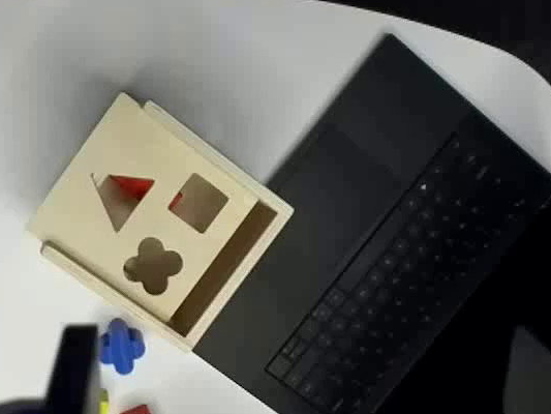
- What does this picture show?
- The picture shows a wooden shape-sorting toy beside an open black laptop on a white surface, with a few colorful pieces nearby.
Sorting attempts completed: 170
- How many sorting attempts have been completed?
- A total of 170 sorting attempts have been completed.
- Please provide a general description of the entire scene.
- A wooden shape-sorting box with cut-out openings rests against a black laptop on a white surface. A blue block and parts of yellow and red objects are visible near the lower left. Dark, blurred shapes, probably parts of the gripper, appear at the lower edges of the view.
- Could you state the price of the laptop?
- The price of the laptop cannot be determined from the photo.
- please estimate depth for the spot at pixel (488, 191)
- Somewhere near 77 cm.
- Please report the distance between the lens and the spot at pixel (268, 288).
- I'd say 73 cm.
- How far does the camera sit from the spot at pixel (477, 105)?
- It's about 77 cm away.
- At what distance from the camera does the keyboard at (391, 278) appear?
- Approximately 76 cm.
